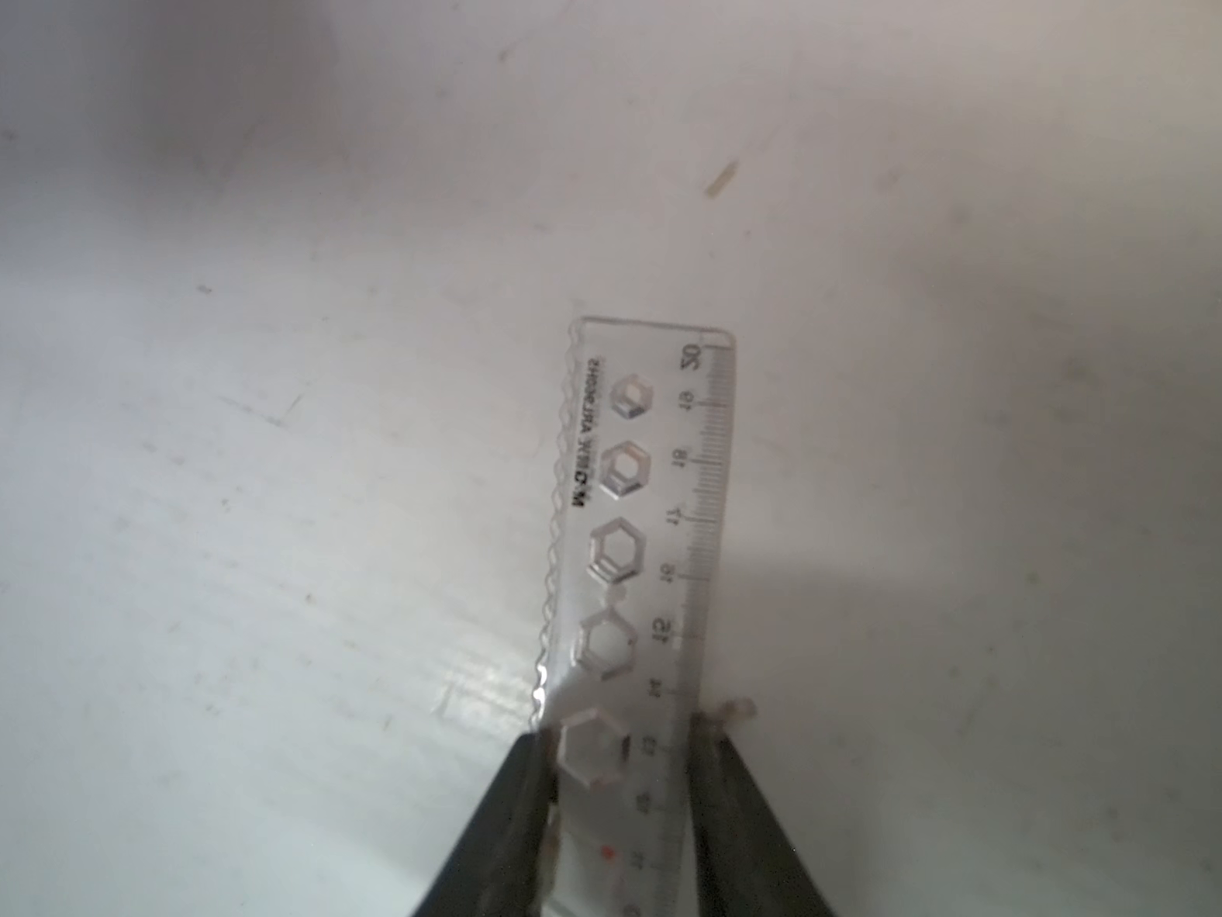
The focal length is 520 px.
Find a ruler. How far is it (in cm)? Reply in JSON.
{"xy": [648, 392], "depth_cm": 8.9}
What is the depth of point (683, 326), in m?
0.09
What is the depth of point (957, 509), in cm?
8.5
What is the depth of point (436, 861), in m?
0.10
